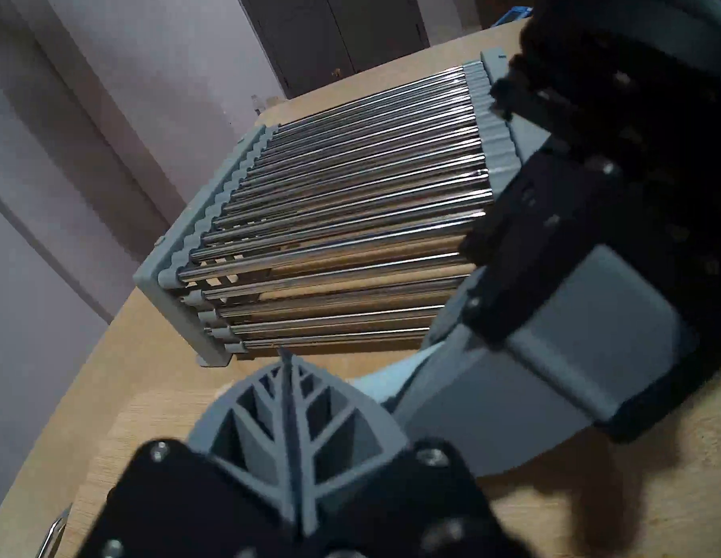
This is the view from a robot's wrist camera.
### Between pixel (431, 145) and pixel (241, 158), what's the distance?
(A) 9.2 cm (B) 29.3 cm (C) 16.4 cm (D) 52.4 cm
C

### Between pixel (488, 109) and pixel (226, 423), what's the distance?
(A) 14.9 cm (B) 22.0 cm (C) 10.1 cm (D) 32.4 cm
B

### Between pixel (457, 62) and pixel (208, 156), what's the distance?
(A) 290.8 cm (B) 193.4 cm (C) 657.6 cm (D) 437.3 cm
B

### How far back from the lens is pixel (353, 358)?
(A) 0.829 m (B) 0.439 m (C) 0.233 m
C

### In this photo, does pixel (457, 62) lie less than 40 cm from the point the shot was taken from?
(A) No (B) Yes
A

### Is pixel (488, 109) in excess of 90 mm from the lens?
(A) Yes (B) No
A

